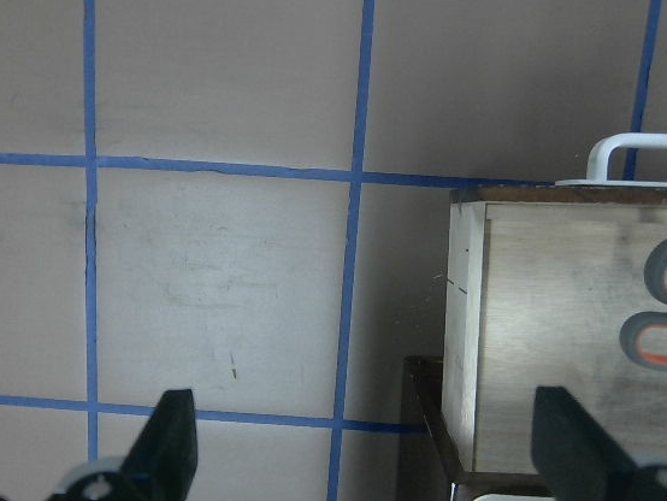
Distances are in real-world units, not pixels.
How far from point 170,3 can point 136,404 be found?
36.9 cm

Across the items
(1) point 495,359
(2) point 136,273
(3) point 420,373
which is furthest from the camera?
(2) point 136,273

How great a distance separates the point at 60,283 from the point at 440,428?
14.45 inches

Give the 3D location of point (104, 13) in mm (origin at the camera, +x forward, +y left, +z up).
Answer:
(483, 198, 204)

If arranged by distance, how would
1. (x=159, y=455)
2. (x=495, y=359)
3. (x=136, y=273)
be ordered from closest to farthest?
(x=159, y=455), (x=495, y=359), (x=136, y=273)

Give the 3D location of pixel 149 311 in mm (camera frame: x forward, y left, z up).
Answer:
(526, 173, -57)

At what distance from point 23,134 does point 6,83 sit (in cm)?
4.5

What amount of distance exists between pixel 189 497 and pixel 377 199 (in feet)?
1.143

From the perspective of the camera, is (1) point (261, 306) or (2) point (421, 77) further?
(1) point (261, 306)

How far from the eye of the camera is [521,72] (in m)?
0.488

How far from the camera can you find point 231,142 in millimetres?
501

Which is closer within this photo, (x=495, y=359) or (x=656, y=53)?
(x=495, y=359)

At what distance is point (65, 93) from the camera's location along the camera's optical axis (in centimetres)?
49.5

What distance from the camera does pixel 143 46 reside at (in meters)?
0.488

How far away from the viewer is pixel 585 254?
39.0 centimetres

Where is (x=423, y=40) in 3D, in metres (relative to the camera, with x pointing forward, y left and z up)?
(0.485, -0.077, 0.180)

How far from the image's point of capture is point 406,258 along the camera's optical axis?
1.692 ft

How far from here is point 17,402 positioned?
21.39 inches

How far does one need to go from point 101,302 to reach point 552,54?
0.461m

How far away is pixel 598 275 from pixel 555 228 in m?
0.046

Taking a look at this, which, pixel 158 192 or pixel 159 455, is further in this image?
pixel 158 192

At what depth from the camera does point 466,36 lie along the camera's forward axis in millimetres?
484

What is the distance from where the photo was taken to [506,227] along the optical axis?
383 millimetres
